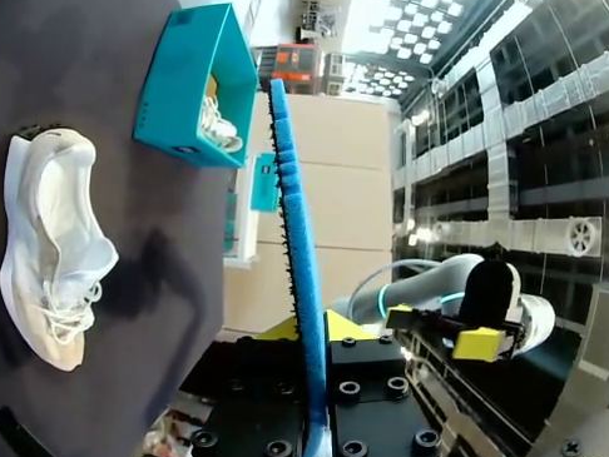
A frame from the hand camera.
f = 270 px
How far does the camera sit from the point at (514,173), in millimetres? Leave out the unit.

4468

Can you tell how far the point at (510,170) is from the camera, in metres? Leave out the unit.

4.469

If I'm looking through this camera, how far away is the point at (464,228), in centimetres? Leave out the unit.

593.3

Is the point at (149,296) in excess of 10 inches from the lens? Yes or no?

yes

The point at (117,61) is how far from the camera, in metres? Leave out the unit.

0.283

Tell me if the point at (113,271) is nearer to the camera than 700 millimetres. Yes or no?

yes

